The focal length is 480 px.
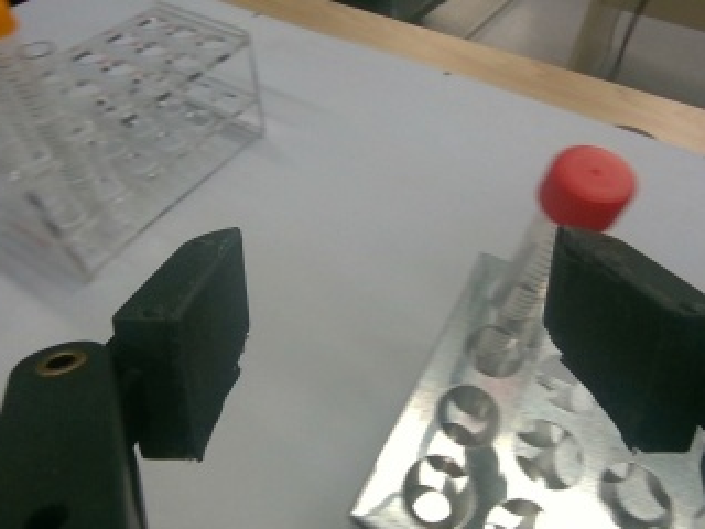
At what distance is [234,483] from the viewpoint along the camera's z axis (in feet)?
0.64

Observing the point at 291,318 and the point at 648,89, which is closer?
the point at 291,318

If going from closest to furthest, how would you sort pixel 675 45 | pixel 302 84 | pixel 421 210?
pixel 421 210, pixel 302 84, pixel 675 45

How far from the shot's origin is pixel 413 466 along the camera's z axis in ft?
0.42

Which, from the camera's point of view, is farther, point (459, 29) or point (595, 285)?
point (459, 29)

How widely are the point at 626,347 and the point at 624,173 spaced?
5.4 cm

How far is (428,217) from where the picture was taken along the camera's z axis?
28.8cm

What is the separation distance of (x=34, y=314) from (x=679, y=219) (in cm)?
36.9

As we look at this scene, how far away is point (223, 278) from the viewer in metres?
0.09

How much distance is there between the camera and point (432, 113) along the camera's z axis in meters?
0.35

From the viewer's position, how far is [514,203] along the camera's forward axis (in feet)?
0.97

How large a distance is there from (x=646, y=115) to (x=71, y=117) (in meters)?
0.42

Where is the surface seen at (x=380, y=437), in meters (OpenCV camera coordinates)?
(0.012, 0.075, 0.206)

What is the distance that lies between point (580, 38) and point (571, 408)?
159.8 centimetres

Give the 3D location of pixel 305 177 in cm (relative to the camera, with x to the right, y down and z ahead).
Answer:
(-3.0, -5.6, 31.0)

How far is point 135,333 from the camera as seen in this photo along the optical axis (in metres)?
0.07

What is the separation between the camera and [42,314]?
24.5 centimetres

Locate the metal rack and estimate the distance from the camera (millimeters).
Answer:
(514, 441), 132 millimeters

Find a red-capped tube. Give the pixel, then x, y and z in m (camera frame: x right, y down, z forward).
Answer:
[580,199], at (0.054, -0.015, 0.111)
